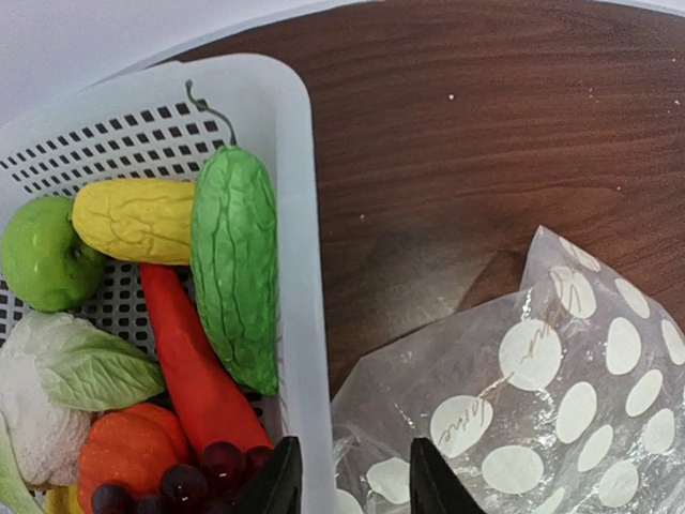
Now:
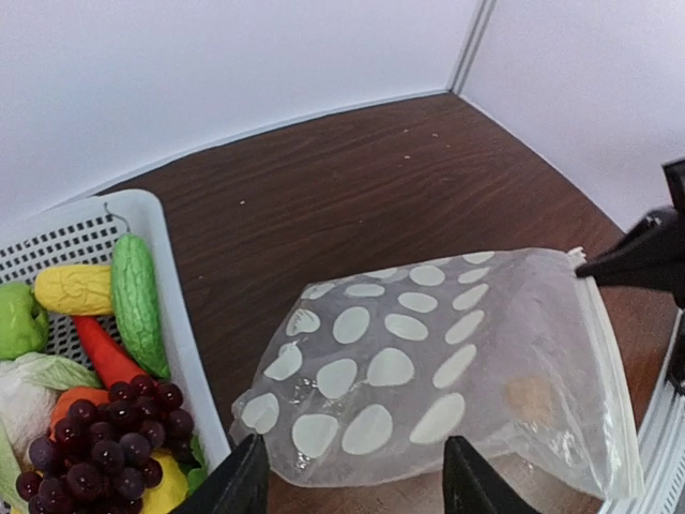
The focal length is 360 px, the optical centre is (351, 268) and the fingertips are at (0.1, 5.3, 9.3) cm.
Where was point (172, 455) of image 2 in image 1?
out of view
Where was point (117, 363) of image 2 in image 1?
[190, 374]
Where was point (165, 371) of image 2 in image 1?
[270, 388]
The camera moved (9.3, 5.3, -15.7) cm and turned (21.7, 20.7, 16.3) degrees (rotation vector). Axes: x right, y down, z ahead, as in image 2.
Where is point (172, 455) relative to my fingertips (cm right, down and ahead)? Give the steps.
Match in image 1: out of view, so can't triangulate
Depth by eye ≈ 20.2 cm
Right of the camera ≈ -12.2 cm
Down from the camera ≈ 12.8 cm
Offset = (right, down, depth) − fingertips = (-12.2, 12.8, 20.2) − (0.1, 5.3, 9.3) = (-12.3, 7.5, 10.9) cm
If I closed now, would that point be between the fingertips? no
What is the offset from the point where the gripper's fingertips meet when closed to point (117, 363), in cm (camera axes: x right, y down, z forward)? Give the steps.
Match in image 1: (190, 374)
Lens distortion: large, but it mostly cancels out here
Corrected for the turn = (190, 374) rotated by (-21.7, -20.7, -16.3) degrees = (-3, 723)
Parallax in y = 723 − 363 = 360 px
Pixels from centre = 723 − 268 = 455 px
Depth = (focal length × move down − pixels from centre × move ahead) / parallax = (360 × 5.3 − 455 × (-15.7)) / 360 = (1908 − (-7143.5)) / 360 = 9051.5 / 360 = 25.1 cm
Right of the camera ≈ -19.6 cm
Down from the camera ≈ 8.0 cm
Offset = (right, down, depth) − fingertips = (-19.6, 8.0, 25.1) − (0.1, 5.3, 9.3) = (-19.7, 2.7, 15.8) cm
If I closed now, would that point be between the fingertips? no
